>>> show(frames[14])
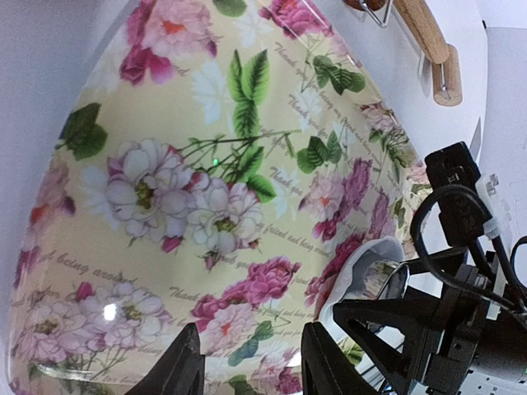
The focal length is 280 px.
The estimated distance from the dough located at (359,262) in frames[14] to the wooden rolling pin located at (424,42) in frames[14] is 186 millimeters.
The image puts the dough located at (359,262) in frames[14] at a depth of 185 millimeters.
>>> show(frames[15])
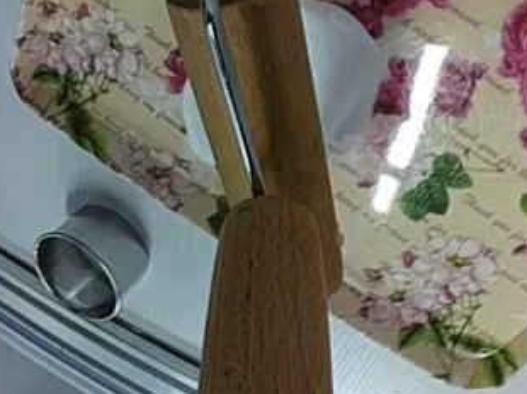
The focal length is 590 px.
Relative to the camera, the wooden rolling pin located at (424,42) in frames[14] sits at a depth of 181 millimeters.
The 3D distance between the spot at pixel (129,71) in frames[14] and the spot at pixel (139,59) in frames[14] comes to 6 millimeters.
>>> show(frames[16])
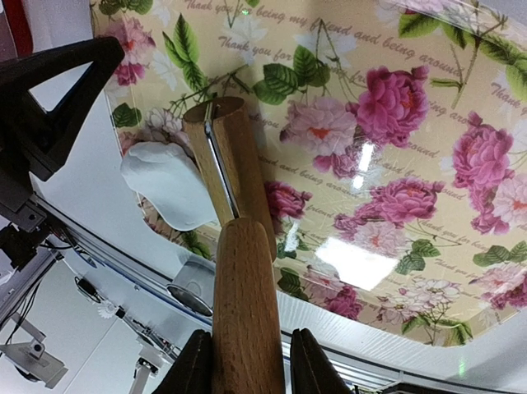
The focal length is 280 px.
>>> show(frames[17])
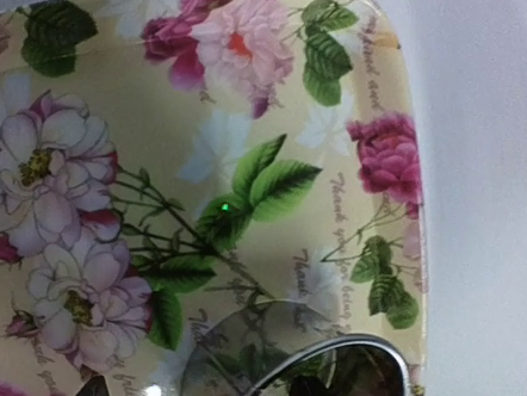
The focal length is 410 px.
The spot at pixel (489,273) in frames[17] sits 175 millimeters from the camera.
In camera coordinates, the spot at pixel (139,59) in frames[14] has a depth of 85 millimeters.
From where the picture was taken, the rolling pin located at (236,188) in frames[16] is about 130 millimeters away.
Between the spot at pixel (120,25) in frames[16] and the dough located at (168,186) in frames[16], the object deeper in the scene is the dough located at (168,186) in frames[16].
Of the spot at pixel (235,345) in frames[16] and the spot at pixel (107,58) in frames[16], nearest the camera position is the spot at pixel (235,345) in frames[16].
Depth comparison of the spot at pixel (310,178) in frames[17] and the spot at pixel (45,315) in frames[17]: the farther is the spot at pixel (310,178) in frames[17].
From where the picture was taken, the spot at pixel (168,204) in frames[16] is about 185 millimeters away.
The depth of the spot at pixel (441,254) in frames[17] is 156 millimeters.
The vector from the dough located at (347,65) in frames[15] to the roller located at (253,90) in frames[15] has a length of 107 millimeters.
